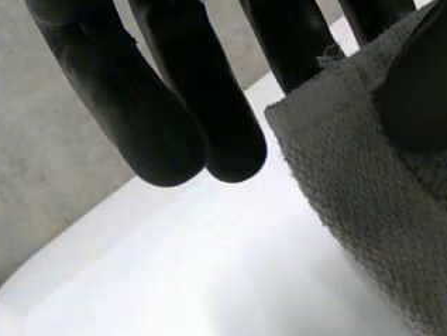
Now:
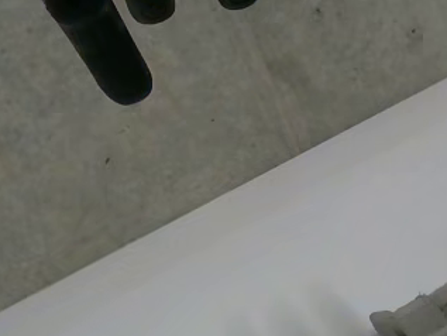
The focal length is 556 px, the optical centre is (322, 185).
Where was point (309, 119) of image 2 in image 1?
out of view
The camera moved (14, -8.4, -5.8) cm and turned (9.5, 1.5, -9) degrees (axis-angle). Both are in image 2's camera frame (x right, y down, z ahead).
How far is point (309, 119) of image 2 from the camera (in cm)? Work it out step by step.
Same point in image 1: out of view, so can't triangulate
Depth ≈ 71.5 cm
